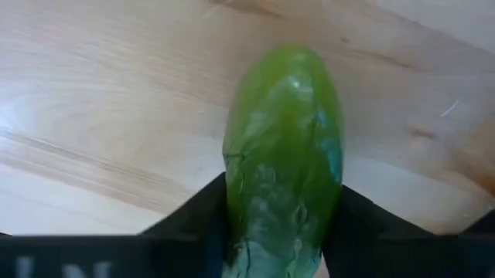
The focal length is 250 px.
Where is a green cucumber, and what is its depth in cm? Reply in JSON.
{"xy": [285, 147], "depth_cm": 6.8}
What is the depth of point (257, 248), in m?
0.08
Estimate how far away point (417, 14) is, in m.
0.07
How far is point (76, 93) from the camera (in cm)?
9.1
